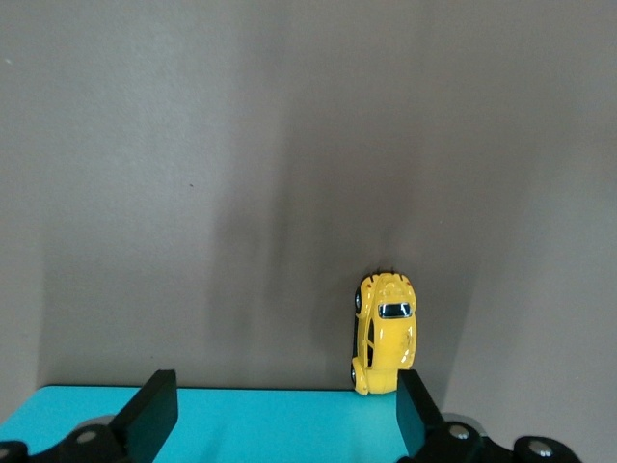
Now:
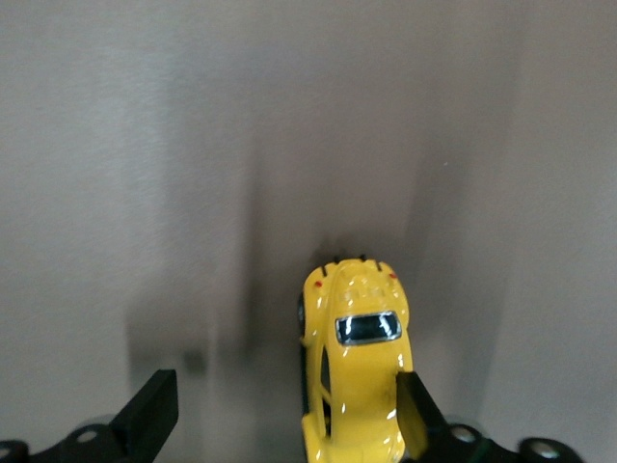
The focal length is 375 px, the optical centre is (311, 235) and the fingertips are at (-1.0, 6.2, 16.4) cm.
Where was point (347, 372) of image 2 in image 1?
[383, 333]
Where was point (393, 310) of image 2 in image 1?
[408, 302]
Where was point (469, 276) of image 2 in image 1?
[449, 285]
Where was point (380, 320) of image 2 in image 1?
[401, 307]
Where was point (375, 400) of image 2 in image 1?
[396, 347]
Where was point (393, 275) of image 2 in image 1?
[409, 283]
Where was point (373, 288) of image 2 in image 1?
[398, 290]
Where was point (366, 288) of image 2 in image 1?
[394, 289]
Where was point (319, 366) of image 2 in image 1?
[367, 329]
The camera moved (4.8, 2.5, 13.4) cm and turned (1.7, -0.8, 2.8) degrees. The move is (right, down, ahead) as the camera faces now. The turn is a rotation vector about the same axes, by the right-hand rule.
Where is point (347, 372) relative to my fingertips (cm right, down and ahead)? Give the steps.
Same point in image 1: (383, 333)
Lens distortion: small
Corrected for the turn = (383, 333) rotated by (-1.7, 0.8, -2.8) degrees = (394, 341)
Parallax in x = 394 - 347 = 47 px
Pixels from centre = 394 - 311 = 83 px
Depth = (focal length · move right - pixels from centre · move ahead) / parallax = (375 · 4.8 - 83 · 13.4) / 47 = (1800 - 1112.2) / 47 = 687.8 / 47 = 14.6 cm
Right of the camera = (x - centre x) · depth / focal length = (347 - 311) · 14.6 / 375 = 1.4 cm
Down from the camera = (y - centre y) · depth / focal length = (372 - 235) · 14.6 / 375 = 5.3 cm
Offset = (right, down, depth) - fingertips = (1.4, 5.3, 14.6) - (-1.0, 6.2, 16.4) = (2.4, -0.9, -1.8) cm
Would the fingertips close on that exact spot? maybe
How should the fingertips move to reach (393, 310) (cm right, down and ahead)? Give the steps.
Same point in image 1: (408, 302)
Lens distortion: small
Corrected for the turn = (408, 302) rotated by (-1.7, 0.8, -2.8) degrees = (418, 309)
Parallax in x = 418 - 393 = 25 px
Pixels from centre = 418 - 311 = 107 px
Depth = (focal length · move right - pixels from centre · move ahead) / parallax = (375 · 4.8 - 107 · 13.4) / 25 = (1800 - 1433.8) / 25 = 366.2 / 25 = 14.6 cm
Right of the camera = (x - centre x) · depth / focal length = (393 - 311) · 14.6 / 375 = 3.2 cm
Down from the camera = (y - centre y) · depth / focal length = (310 - 235) · 14.6 / 375 = 2.9 cm
Offset = (right, down, depth) - fingertips = (3.2, 2.9, 14.6) - (-1.0, 6.2, 16.4) = (4.2, -3.3, -1.8) cm
Would the fingertips close on that exact spot? no
